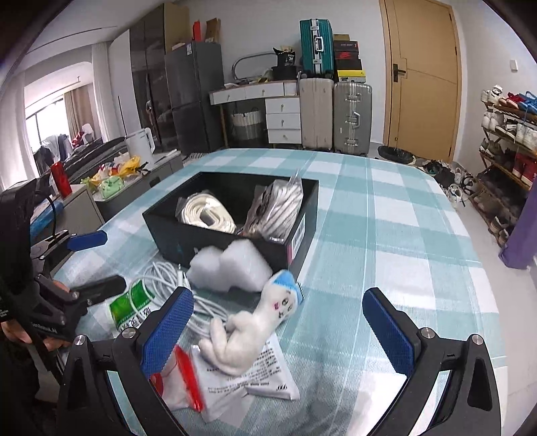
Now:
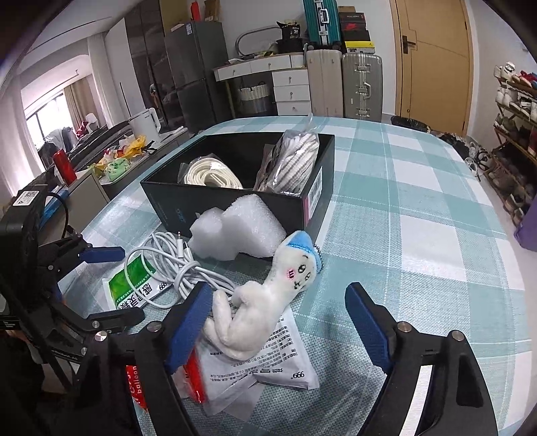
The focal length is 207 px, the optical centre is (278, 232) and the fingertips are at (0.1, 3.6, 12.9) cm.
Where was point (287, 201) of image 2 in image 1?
[274, 246]
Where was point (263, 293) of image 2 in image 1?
[253, 320]
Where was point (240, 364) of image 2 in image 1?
[233, 379]
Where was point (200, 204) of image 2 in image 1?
[198, 241]
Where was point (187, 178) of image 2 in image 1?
[184, 212]
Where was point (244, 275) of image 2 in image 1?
[236, 304]
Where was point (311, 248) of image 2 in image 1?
[293, 284]
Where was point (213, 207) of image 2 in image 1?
[210, 245]
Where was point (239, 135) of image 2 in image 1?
[232, 174]
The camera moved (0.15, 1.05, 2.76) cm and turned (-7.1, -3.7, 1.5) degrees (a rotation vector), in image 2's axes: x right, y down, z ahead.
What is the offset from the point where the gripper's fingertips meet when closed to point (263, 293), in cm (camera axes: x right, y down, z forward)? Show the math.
In image 1: (253, 320)
Lens distortion: small
Without the rotation = (253, 320) rotated by (7.1, 3.7, -1.5) degrees = (269, 291)
Parallax in x = 269 − 263 = 6 px, too small to triangulate
Depth by eye ≈ 11.4 cm
Right of the camera ≈ -0.9 cm
Down from the camera ≈ 3.5 cm
Offset = (right, down, depth) − fingertips = (-0.9, 3.5, 11.4) − (0.1, 3.6, 12.9) = (-1.0, -0.1, -1.5) cm
Would the fingertips close on that exact spot? yes
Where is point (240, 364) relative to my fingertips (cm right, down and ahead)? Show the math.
In image 1: (233, 379)
Lens distortion: too large to triangulate
Depth by eye ≈ 11.3 cm
Right of the camera ≈ -2.5 cm
Down from the camera ≈ 8.7 cm
Offset = (right, down, depth) − fingertips = (-2.5, 8.7, 11.3) − (0.1, 3.6, 12.9) = (-2.6, 5.1, -1.6) cm
Would the fingertips close on that exact spot? no
